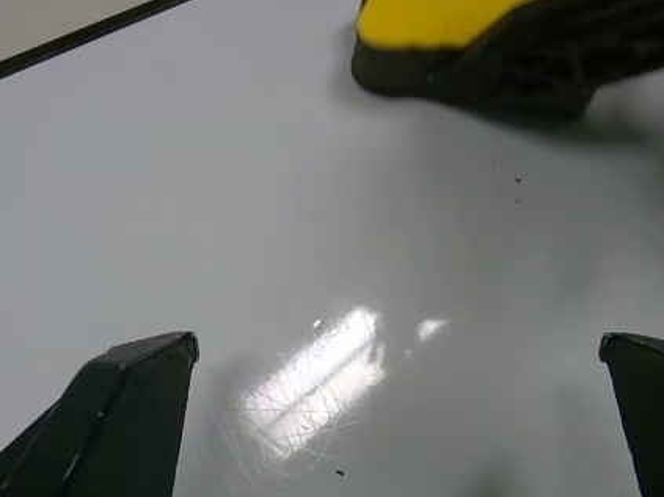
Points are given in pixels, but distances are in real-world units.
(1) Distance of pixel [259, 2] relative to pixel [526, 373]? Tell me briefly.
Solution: Somewhere around 134 mm.
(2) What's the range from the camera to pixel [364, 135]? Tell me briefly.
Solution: About 170 mm.
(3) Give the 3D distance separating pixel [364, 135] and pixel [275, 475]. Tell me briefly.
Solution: About 93 mm, straight-line.
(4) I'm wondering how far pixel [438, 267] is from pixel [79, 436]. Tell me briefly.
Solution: Around 102 mm.
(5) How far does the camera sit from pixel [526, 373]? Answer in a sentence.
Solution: It's about 137 mm away.
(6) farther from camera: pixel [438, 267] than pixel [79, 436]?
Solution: yes
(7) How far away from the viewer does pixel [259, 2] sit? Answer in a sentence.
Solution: Pixel [259, 2] sits about 193 mm away.
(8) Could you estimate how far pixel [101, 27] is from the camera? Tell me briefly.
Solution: Around 180 mm.
